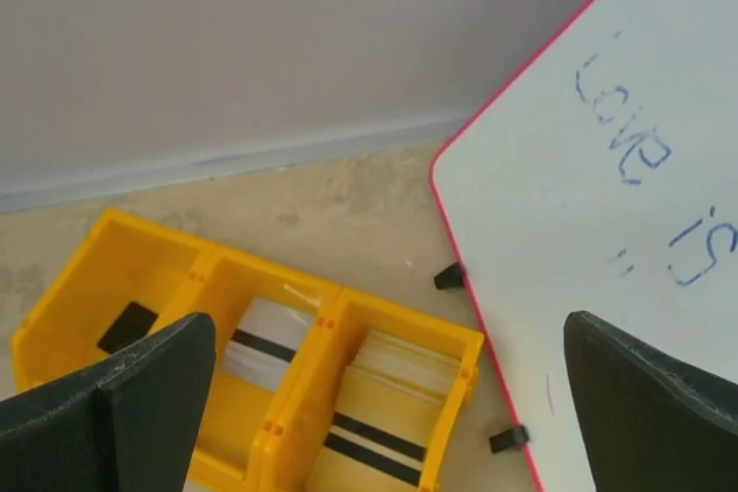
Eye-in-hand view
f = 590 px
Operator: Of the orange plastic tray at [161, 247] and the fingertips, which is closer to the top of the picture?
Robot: the orange plastic tray at [161, 247]
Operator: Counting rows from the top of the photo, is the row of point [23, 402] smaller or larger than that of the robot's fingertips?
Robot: larger
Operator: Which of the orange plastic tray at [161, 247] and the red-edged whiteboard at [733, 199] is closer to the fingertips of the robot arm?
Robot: the red-edged whiteboard
